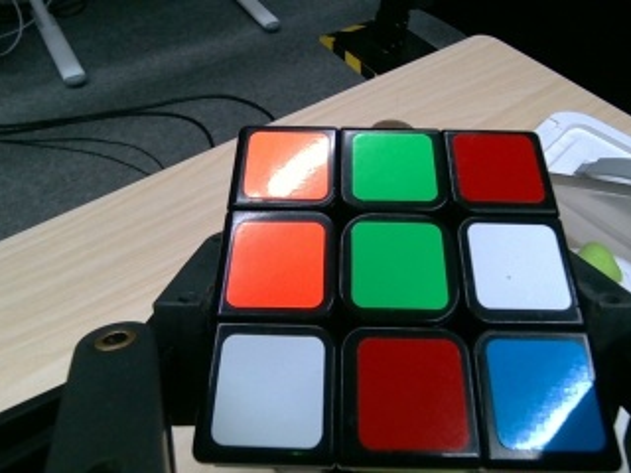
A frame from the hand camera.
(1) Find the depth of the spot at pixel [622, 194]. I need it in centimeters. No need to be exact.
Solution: Around 21 centimeters.
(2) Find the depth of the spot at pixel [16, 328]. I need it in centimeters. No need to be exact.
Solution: Around 30 centimeters.
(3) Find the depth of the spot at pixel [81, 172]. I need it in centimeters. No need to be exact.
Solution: Around 124 centimeters.
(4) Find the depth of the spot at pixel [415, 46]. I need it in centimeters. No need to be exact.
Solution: Around 167 centimeters.
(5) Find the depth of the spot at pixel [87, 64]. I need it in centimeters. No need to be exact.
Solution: Around 155 centimeters.
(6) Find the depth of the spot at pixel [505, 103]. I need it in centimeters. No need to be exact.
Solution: Around 47 centimeters.
